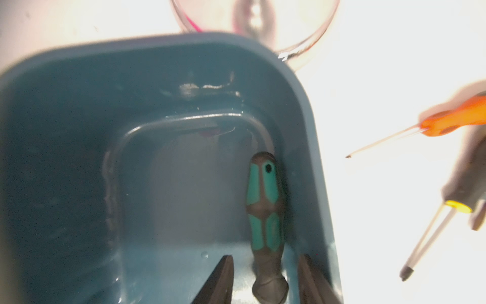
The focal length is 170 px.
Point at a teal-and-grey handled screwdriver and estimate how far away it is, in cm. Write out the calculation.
Location: (265, 204)
Edges: (251, 228), (282, 227)
Span in pixels = sqrt((282 - 251)^2 + (228 - 227)^2) = 31 px
Physical span: about 2.1 cm
Distance = focal length * physical span / span in pixels = 170 * 2.1 / 31 = 11.5 cm
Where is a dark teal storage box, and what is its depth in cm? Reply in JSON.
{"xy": [137, 125], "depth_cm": 13.8}
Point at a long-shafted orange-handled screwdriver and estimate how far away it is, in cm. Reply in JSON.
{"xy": [444, 121], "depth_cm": 14.6}
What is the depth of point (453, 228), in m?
0.150
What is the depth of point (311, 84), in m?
0.156
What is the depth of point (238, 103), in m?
0.136
